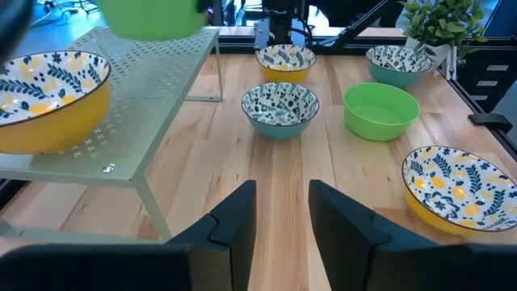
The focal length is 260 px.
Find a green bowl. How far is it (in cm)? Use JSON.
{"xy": [381, 106], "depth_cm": 47.2}
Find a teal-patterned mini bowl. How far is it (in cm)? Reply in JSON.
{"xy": [386, 60], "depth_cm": 56.0}
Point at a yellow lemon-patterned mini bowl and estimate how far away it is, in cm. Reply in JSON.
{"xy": [462, 192], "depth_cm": 33.2}
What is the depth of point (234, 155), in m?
0.410
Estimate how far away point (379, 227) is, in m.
0.066
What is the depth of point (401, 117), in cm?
44.0
